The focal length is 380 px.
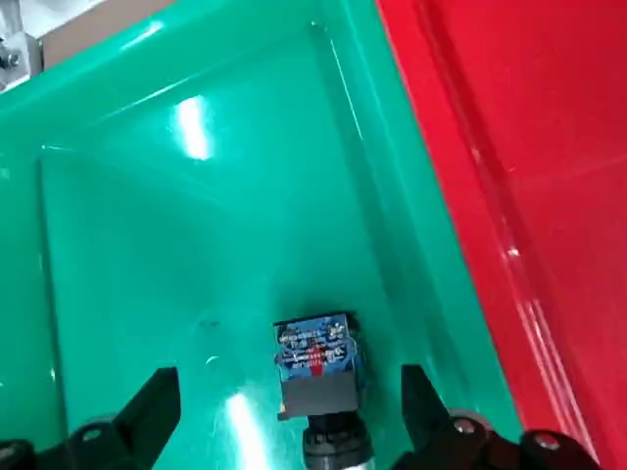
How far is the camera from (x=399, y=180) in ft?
0.535

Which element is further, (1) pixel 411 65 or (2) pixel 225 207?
(2) pixel 225 207

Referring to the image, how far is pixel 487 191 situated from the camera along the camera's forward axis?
17.4cm

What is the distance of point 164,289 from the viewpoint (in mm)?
217

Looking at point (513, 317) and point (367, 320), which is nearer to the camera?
point (513, 317)

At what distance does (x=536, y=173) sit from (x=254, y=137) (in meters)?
0.144

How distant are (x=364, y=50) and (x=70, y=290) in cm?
22.2

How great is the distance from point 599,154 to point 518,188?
0.036 meters

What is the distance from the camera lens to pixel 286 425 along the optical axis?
0.186 metres

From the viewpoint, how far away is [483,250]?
148mm

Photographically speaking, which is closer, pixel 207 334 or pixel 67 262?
pixel 207 334

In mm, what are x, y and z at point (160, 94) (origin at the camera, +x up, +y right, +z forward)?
(89, -96, 235)

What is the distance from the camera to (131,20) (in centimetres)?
25.5

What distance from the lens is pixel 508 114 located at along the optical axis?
0.583ft

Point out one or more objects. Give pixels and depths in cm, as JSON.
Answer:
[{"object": "green tray", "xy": [117, 244], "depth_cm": 23.0}, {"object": "red tray", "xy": [528, 148], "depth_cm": 17.3}]

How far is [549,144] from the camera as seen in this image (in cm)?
17.1

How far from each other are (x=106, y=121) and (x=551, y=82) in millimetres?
255

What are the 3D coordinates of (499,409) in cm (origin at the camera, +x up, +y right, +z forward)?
(-6.4, 6.8, 14.0)
